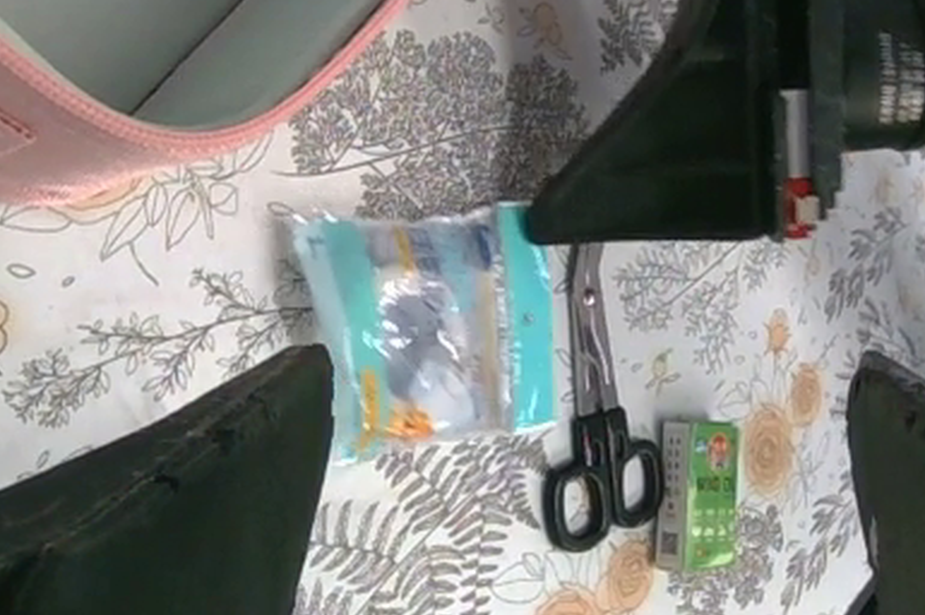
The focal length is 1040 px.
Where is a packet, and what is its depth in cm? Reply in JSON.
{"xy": [431, 289], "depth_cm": 32.2}
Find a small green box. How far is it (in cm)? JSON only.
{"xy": [700, 445], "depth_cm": 41.1}
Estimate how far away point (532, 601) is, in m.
0.360
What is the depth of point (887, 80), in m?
0.333
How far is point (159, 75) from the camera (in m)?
0.270
